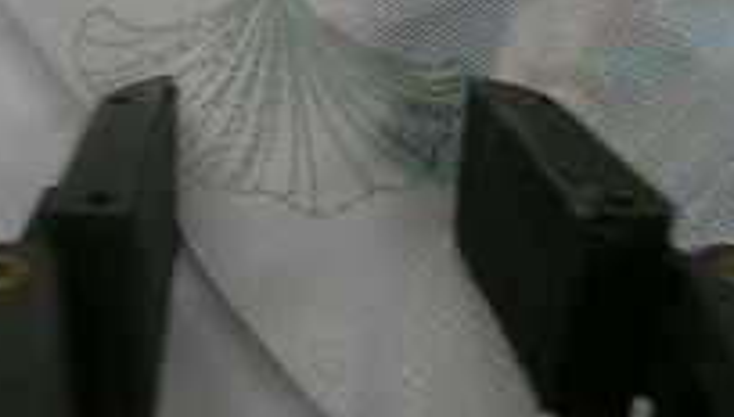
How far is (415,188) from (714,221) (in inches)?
1.52

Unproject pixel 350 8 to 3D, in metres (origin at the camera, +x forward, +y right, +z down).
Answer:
(0.126, -0.003, -0.033)

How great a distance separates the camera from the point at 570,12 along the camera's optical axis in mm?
128

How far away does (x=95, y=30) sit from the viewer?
121mm

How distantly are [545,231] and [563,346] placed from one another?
0.011 metres

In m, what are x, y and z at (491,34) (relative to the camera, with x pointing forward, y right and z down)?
(0.118, 0.018, -0.026)

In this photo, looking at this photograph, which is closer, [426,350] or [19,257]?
[19,257]

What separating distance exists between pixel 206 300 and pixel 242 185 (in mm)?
18

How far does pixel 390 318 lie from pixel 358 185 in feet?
0.064

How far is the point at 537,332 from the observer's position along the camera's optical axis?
84mm

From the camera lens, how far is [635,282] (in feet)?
0.254

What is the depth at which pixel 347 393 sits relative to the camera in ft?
0.372

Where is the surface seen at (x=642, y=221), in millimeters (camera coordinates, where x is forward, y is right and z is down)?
(75, 24, 1)

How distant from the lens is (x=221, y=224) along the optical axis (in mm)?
117

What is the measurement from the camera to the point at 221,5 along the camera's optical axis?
0.409 ft

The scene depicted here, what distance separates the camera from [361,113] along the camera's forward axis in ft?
0.361

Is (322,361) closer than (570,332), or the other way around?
(570,332)

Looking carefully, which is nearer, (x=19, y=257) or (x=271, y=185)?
(x=19, y=257)

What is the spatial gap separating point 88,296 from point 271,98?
0.057 metres

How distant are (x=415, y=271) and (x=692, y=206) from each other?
0.121 feet

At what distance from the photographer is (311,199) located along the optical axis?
12.0 cm
